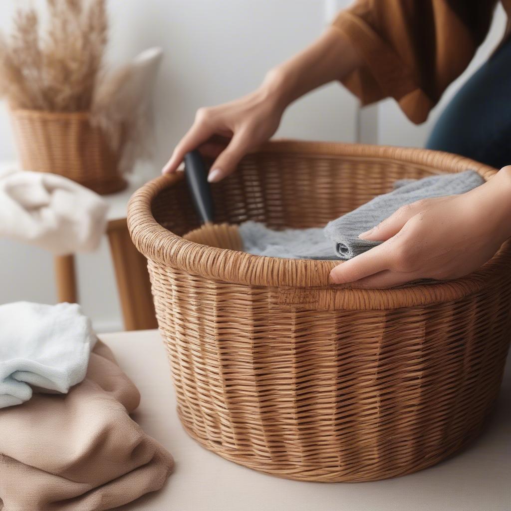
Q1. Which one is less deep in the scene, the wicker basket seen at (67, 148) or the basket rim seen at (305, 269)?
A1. basket rim

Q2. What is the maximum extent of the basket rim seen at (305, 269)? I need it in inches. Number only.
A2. 16.6

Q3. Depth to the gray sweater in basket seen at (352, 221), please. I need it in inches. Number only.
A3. 44.3

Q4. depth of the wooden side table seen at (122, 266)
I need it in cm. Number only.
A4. 182.3

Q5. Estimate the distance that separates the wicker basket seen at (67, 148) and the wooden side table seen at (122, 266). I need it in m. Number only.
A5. 0.249

